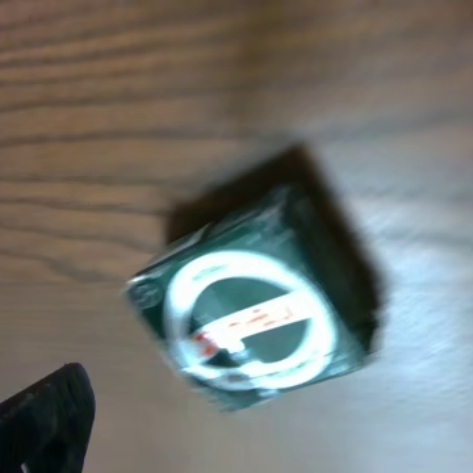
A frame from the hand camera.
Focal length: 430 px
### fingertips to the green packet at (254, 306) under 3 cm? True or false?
false

